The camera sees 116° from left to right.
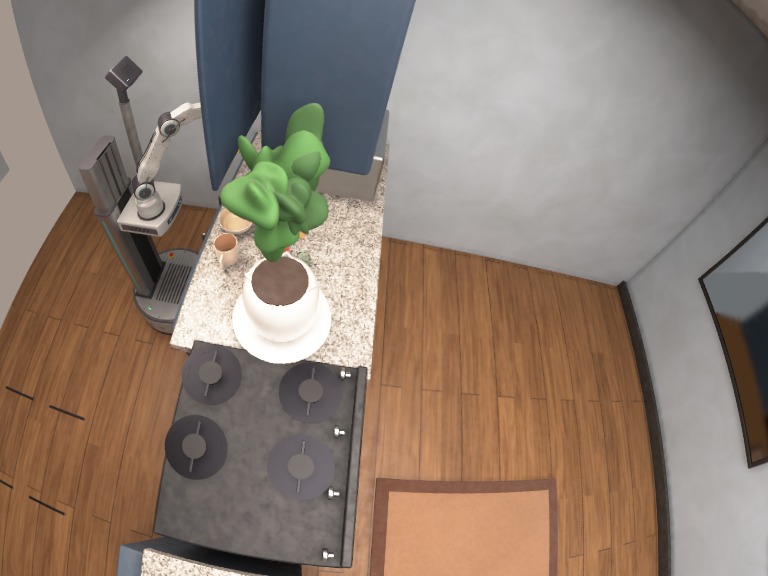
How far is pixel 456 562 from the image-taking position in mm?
1834

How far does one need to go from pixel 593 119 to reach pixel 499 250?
140.4cm

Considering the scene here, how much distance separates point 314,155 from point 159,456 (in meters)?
1.999

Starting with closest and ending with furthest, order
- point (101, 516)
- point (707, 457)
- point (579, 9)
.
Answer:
point (579, 9) < point (101, 516) < point (707, 457)

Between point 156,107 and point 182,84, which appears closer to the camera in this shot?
point 182,84

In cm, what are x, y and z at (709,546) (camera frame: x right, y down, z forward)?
(240.0, 190.6, 158.9)

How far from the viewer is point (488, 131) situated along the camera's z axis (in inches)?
85.04

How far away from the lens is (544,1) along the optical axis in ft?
4.648

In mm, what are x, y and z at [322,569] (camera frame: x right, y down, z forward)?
(-345, 1577, 1708)

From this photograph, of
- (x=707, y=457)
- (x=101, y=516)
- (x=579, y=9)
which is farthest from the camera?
(x=707, y=457)

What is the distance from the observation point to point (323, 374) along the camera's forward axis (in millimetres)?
1389

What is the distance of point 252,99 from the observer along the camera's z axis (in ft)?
3.285

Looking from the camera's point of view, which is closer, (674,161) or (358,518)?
(358,518)

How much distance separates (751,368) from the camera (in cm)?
173.6

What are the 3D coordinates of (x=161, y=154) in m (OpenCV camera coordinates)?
(-0.970, -0.582, 1.393)

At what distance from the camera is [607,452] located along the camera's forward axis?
242.3 centimetres

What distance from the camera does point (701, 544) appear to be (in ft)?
5.470

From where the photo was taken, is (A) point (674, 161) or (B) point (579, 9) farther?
(A) point (674, 161)

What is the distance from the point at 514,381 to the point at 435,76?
210.3 cm

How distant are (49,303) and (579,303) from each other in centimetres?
444.1

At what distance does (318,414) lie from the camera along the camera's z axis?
4.278ft

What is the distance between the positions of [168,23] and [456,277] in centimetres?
271.6

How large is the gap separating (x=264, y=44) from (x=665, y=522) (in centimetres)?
379.5
